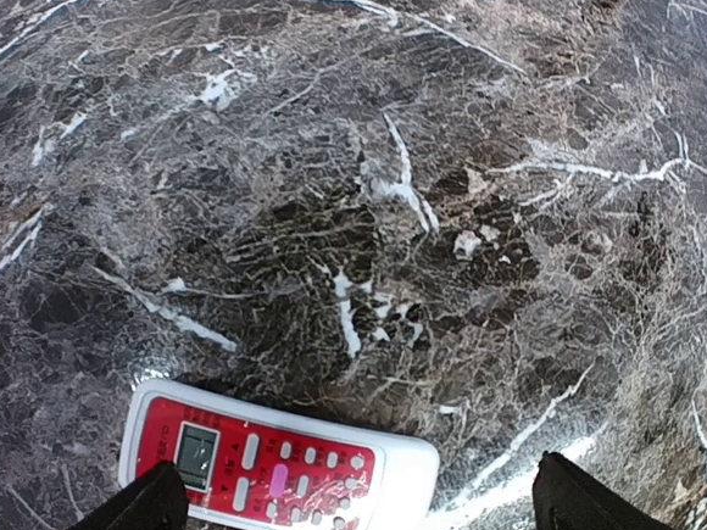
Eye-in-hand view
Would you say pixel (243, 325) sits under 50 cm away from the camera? Yes.
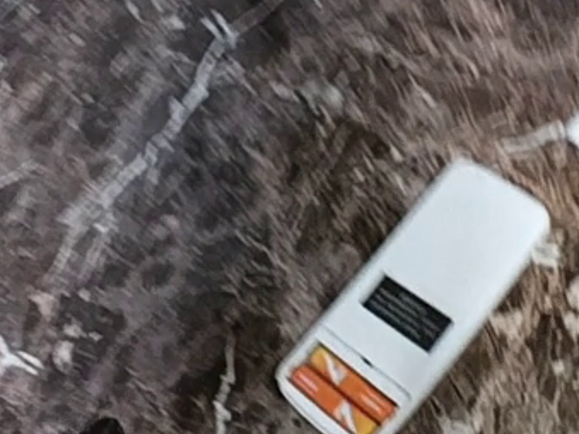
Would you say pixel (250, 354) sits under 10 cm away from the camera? No.
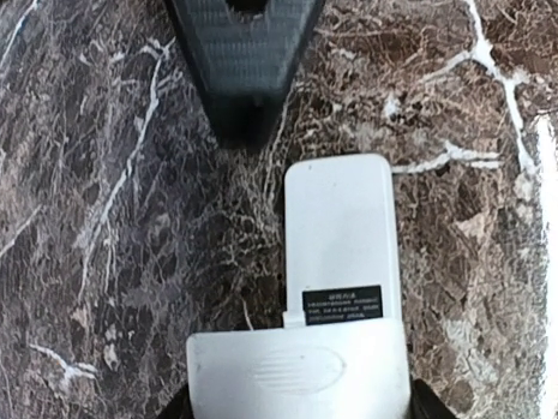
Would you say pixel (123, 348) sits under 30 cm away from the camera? Yes.
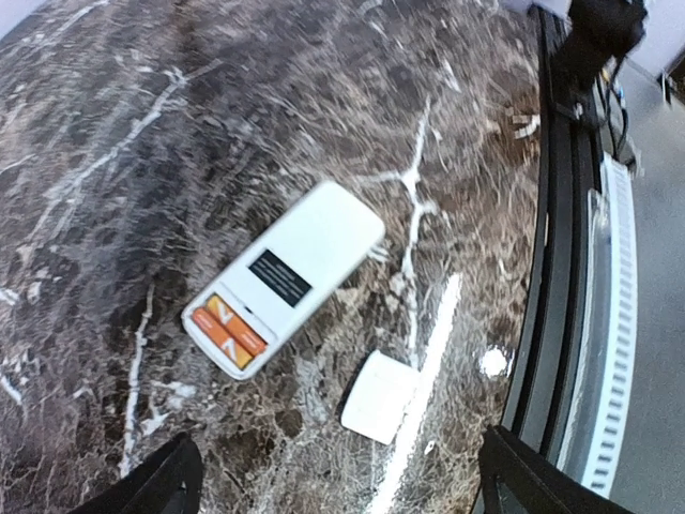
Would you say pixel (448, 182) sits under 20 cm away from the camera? No.
